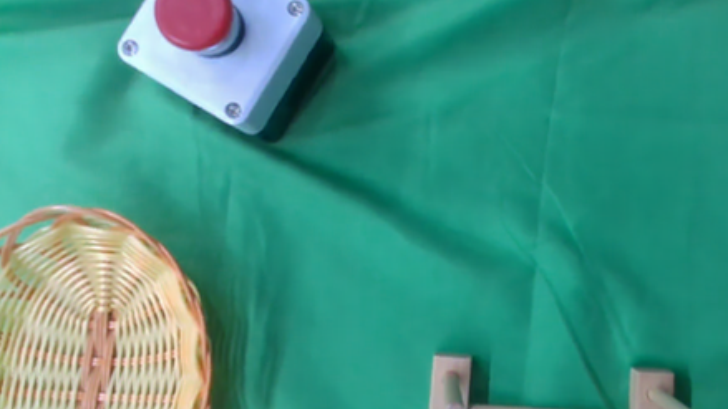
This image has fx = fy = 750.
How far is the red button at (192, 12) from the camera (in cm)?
33.1
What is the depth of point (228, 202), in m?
0.43
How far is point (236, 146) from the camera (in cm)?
42.7
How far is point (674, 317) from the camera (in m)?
0.43
